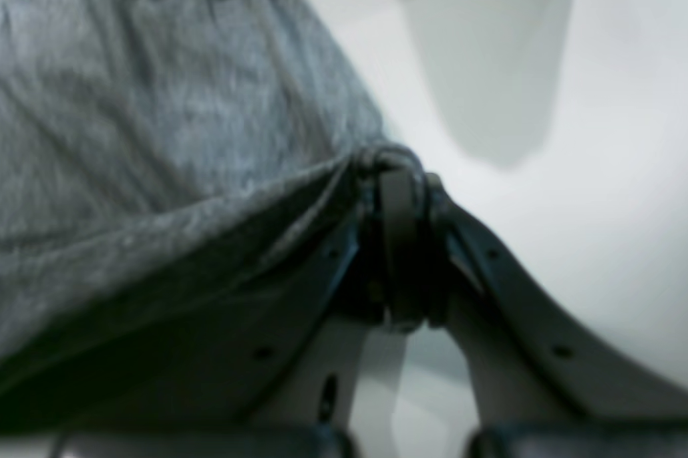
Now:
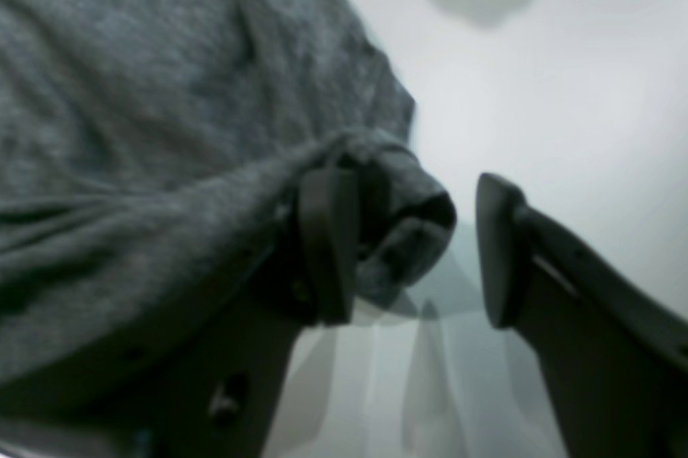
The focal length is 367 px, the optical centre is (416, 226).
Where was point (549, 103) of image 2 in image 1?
[567, 228]
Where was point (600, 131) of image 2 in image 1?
[619, 254]
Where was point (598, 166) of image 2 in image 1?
[620, 291]
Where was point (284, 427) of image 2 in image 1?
out of view
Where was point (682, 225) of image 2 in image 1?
out of view
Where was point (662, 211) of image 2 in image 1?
out of view
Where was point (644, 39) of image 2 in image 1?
[652, 155]
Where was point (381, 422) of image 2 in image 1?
out of view
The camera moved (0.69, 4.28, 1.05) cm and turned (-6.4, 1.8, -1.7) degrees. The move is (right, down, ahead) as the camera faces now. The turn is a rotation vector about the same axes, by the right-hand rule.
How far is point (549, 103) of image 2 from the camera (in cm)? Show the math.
In image 1: (567, 228)
Lens distortion: small
Without the rotation = (567, 228) rotated by (6.4, -1.8, 1.7) degrees = (555, 191)
Shift in y = 191 - 103 = 88 px
Pixels from centre = 191 - 226 = -35 px
Depth = (focal length × move down - pixels from centre × move ahead) / shift = (367 × 4.28 - (-35) × 1.05) / 88 = (1570.76 - (-36.75)) / 88 = 1607.51 / 88 = 18.3 cm
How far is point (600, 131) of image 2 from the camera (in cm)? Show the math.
In image 1: (619, 254)
Lens distortion: small
Without the rotation = (619, 254) rotated by (6.4, -1.8, 1.7) degrees = (603, 219)
Shift in y = 219 - 131 = 88 px
Pixels from centre = 219 - 226 = -7 px
Depth = (focal length × move down - pixels from centre × move ahead) / shift = (367 × 4.28 - (-7) × 1.05) / 88 = (1570.76 - (-7.35)) / 88 = 1578.11 / 88 = 17.9 cm
